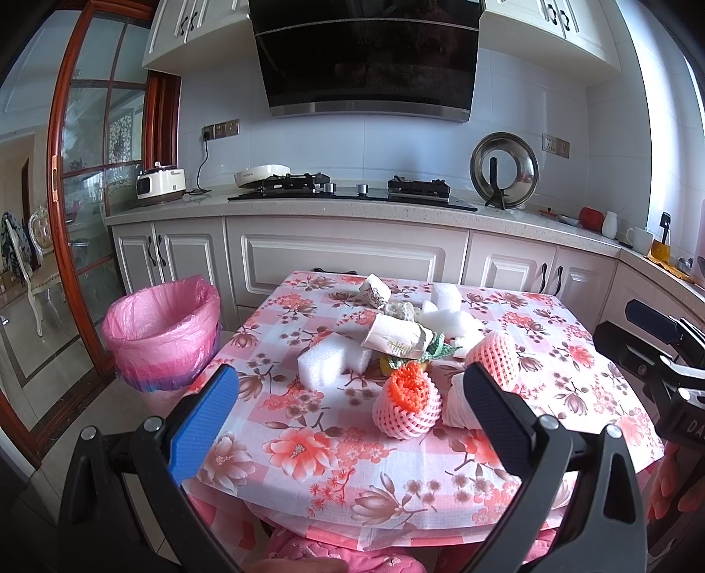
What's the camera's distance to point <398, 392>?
283 millimeters
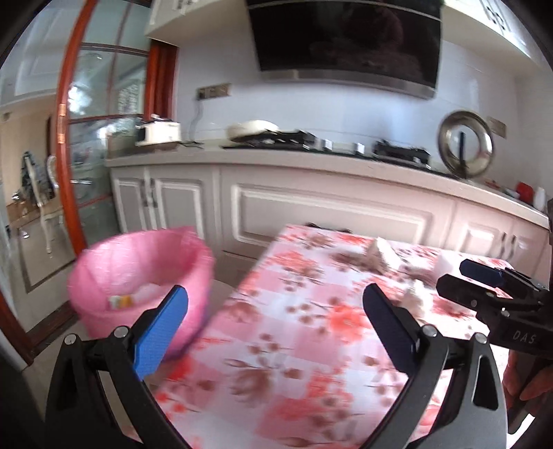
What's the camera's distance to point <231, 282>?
832 millimeters
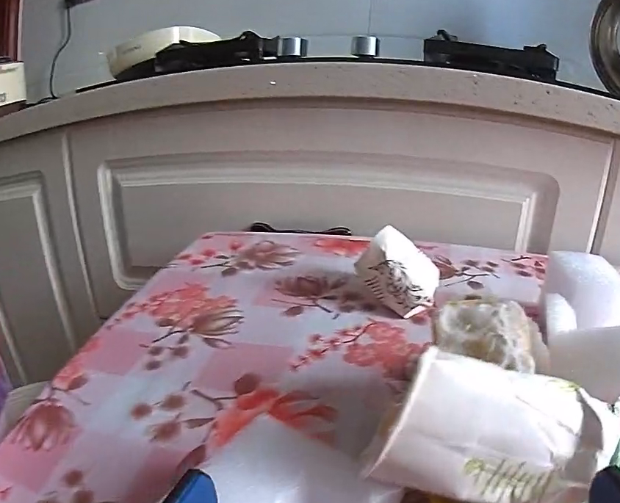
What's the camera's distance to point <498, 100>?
433 millimeters
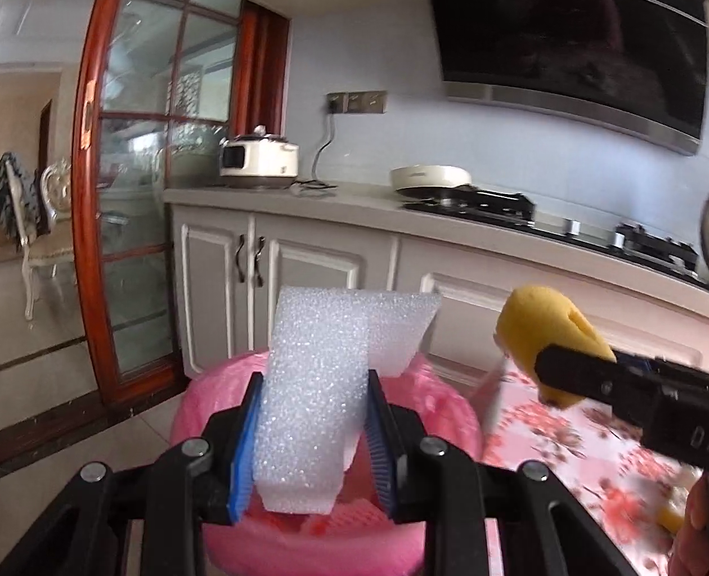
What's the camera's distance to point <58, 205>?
2237 millimeters
